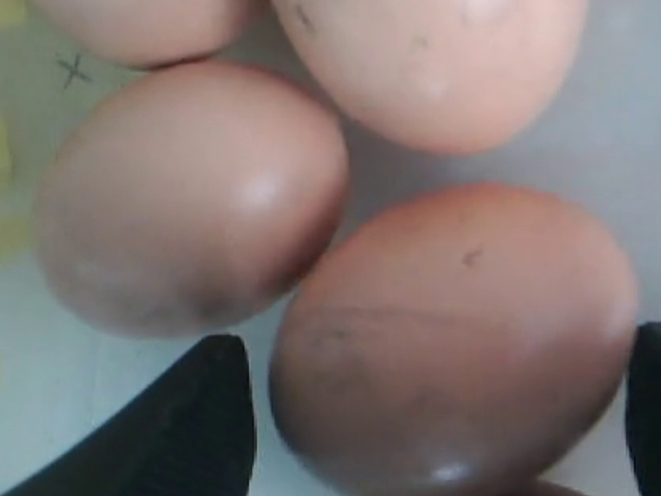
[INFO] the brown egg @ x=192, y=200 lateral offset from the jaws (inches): 1.4 left
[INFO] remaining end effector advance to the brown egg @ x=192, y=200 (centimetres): 0.5
